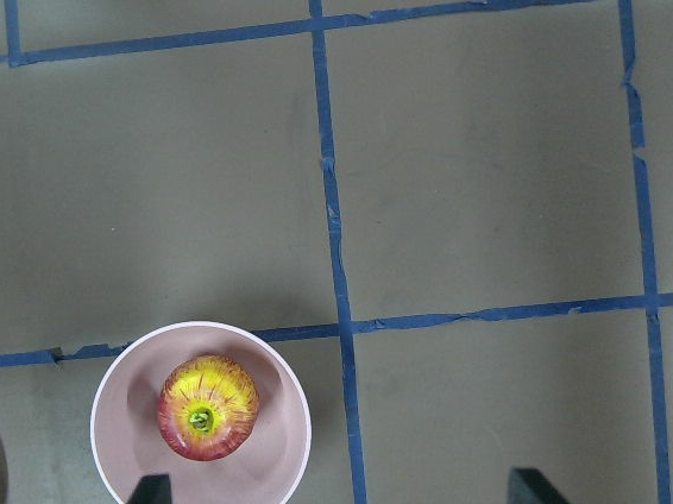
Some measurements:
What gripper opening do I need for the apple? Measure in m.
I'd estimate 0.072 m.
How far from the camera would you say the apple is? Measure in m.
I'd estimate 0.373 m.
